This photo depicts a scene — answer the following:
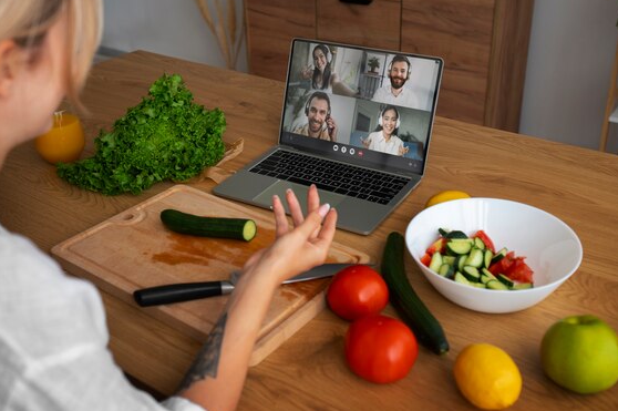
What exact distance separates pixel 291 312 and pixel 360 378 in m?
0.18

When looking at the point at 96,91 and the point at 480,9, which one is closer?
the point at 96,91

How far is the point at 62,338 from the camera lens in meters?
0.73

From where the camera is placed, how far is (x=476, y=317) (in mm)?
1090

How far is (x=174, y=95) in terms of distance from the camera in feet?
5.15

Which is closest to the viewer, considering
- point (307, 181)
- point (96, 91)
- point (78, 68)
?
point (78, 68)

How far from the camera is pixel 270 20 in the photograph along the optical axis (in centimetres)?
366

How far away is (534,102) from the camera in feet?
11.4

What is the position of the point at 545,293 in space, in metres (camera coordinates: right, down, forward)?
(0.37, 0.14, 1.06)

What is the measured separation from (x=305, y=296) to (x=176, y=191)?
495mm

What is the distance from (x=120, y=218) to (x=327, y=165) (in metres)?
0.48

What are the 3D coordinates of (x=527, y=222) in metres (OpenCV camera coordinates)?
(0.40, 0.03, 1.23)

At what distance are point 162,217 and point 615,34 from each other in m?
2.57

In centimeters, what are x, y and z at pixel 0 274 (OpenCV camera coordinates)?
(-32, 7, 71)

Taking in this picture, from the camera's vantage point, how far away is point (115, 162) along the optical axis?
1.49 m

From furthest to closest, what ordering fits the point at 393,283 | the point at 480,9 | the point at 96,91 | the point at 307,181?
the point at 480,9
the point at 96,91
the point at 307,181
the point at 393,283

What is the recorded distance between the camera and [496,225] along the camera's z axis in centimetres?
126

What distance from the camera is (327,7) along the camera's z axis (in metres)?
3.41

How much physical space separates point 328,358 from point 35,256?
1.53 ft

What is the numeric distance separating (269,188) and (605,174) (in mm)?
739

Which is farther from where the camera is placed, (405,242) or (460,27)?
(460,27)

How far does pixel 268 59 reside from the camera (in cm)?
378

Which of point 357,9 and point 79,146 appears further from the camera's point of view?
point 357,9
